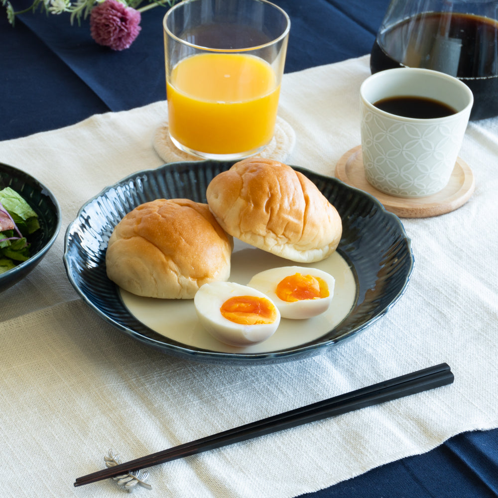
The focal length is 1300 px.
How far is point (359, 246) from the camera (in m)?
0.857
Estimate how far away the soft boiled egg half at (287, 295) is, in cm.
81.5
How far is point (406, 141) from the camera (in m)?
0.928
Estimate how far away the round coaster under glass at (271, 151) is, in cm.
100.2
